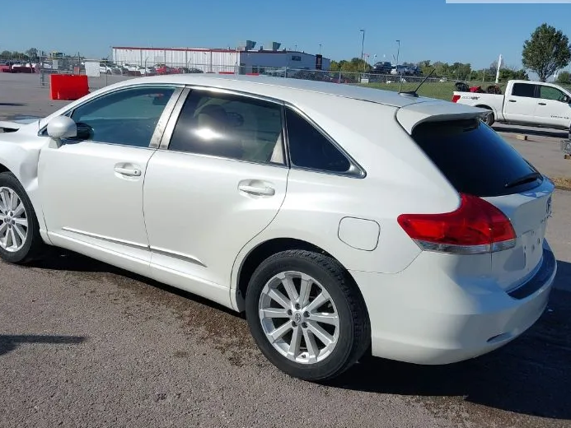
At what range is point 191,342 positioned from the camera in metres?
3.88

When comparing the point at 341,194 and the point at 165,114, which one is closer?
the point at 341,194

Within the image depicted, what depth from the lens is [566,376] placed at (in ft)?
12.2

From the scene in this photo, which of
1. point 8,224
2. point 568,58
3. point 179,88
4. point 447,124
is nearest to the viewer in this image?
point 447,124

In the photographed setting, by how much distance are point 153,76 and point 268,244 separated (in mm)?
1866

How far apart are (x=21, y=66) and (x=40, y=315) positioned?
2584 inches

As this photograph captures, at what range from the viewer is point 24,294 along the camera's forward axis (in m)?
4.48

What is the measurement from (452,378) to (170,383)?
1.70m

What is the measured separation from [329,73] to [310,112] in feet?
103

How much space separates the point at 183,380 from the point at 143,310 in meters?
1.03

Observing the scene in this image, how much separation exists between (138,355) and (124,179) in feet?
3.98

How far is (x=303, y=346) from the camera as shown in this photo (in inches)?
139

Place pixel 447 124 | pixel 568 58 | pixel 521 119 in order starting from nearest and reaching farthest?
pixel 447 124 < pixel 521 119 < pixel 568 58

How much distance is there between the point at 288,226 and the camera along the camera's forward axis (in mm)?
3320

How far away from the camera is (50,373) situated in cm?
340

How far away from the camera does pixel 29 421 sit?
296cm

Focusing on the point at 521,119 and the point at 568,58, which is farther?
the point at 568,58

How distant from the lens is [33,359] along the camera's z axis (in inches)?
140

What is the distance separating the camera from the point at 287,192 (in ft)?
11.1

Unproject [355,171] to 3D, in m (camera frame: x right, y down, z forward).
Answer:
(0.38, -0.23, 3.26)

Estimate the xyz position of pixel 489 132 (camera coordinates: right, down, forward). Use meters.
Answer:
(1.29, -0.52, 3.80)

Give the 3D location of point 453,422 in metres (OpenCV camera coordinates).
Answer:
(0.89, 1.11, 3.17)

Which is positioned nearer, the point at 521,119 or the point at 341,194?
the point at 341,194
